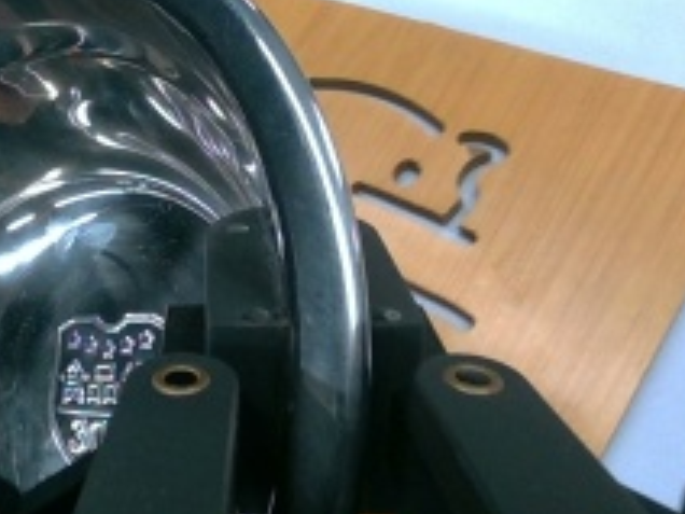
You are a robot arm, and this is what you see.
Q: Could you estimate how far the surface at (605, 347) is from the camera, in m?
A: Roughly 0.131 metres.
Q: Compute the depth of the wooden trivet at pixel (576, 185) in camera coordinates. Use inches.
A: Roughly 5.6 inches.
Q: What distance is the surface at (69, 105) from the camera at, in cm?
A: Roughly 13.6 centimetres.
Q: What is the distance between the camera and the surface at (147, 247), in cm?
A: Roughly 14.0 centimetres.
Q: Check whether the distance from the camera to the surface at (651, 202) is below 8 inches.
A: Yes.
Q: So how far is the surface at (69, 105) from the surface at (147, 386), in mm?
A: Roughly 88 millimetres.
